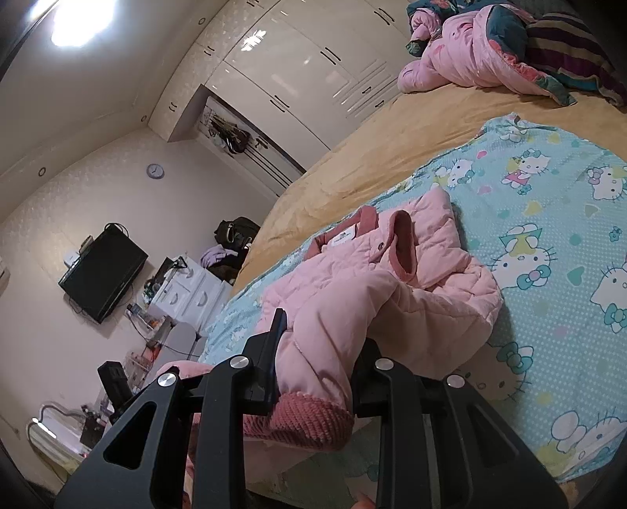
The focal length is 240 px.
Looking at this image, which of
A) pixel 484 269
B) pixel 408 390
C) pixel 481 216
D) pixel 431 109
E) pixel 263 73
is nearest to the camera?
pixel 408 390

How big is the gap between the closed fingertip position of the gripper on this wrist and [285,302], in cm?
41.1

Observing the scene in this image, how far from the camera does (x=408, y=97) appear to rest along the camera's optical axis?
1193 millimetres

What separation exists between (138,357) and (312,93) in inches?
116.36

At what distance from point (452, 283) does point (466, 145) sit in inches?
16.37

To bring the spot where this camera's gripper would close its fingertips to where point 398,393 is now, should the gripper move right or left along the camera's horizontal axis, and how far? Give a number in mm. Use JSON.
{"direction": "right", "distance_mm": 25}

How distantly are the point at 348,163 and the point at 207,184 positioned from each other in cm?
242.7

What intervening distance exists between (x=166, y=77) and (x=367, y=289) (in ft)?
11.376

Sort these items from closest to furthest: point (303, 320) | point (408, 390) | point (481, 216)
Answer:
point (408, 390) < point (303, 320) < point (481, 216)

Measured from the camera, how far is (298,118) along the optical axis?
7.744ft

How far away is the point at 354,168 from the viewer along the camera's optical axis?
99.8 cm

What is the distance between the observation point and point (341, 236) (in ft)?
2.048

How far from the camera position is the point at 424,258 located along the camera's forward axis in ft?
1.059

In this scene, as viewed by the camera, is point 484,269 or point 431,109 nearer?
point 484,269

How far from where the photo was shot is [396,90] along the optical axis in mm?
1991

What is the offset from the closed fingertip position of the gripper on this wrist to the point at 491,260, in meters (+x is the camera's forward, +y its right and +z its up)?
(0.140, 0.253, 0.032)

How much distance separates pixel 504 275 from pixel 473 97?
76.7 cm

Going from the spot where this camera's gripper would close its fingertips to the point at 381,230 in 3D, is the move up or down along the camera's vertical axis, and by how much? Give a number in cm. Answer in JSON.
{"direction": "up", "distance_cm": 8.2}

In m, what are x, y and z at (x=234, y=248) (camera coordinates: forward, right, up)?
(2.342, -0.774, 0.096)

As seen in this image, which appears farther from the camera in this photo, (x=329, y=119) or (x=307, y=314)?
(x=329, y=119)

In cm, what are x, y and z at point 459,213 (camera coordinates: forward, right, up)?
(37.1, 26.9, 8.0)

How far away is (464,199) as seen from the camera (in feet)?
1.249

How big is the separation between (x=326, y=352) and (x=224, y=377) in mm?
36

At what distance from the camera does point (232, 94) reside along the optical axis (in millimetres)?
2210

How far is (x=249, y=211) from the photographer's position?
3.263 metres

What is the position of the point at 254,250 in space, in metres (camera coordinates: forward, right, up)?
(1.353, -0.327, 0.039)
